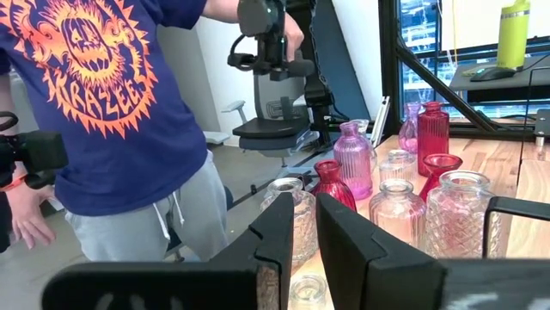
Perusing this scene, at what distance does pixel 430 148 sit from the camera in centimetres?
51.4

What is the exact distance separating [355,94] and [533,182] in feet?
10.774

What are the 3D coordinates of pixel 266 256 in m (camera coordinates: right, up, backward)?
(-0.003, -0.021, -0.059)

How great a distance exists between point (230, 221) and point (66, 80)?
1797 mm

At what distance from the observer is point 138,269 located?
3.5 cm

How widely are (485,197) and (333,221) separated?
21.6 cm

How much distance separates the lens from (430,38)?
3.004m

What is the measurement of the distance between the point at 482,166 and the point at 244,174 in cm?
263.9

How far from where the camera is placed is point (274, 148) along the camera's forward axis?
6.588 feet

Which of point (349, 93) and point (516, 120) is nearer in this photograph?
point (516, 120)

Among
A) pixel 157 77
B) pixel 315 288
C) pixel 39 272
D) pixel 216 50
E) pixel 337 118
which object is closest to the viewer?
pixel 315 288

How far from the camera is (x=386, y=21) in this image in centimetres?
68.0

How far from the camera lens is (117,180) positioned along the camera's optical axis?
1.775 ft

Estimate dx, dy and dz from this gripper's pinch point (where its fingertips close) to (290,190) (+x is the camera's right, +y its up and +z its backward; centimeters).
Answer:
(0.1, -2.4, -23.3)

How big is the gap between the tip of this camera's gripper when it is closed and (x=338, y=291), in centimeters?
3.7

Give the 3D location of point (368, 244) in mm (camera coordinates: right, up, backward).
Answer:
(21, -21, -65)

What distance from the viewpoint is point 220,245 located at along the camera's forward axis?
75.2cm

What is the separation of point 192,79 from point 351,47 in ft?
6.664

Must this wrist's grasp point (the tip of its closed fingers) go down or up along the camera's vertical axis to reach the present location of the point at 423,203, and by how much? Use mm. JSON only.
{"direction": "down", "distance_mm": 34}

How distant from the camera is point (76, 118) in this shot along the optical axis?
1.587 feet

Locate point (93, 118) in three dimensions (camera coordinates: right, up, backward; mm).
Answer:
(-334, 67, -493)

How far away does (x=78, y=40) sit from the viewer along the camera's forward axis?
46.6 centimetres

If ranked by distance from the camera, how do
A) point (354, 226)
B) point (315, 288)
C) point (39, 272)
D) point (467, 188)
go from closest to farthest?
point (354, 226), point (467, 188), point (315, 288), point (39, 272)

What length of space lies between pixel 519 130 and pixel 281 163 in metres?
2.526

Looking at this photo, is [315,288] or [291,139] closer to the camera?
[315,288]

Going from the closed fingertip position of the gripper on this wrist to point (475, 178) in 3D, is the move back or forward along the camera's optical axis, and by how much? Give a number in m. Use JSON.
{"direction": "forward", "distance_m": 0.128}

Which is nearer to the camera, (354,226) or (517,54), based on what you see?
(354,226)
